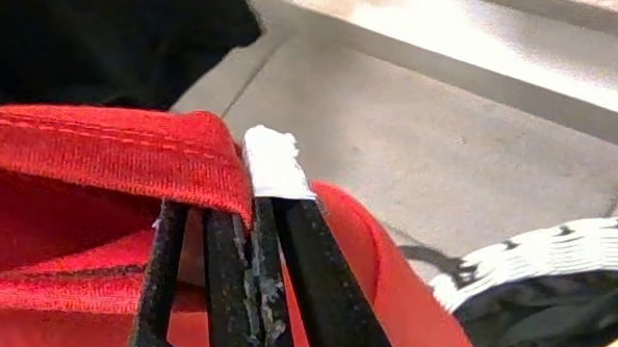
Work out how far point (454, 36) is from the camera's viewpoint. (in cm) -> About 98 centimetres from the camera.
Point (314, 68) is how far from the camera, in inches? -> About 46 inches.
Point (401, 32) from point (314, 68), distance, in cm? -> 18 centimetres or so.
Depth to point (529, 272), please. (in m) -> Estimated at 0.60 metres.
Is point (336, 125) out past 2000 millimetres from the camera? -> No.
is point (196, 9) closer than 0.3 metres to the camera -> No.
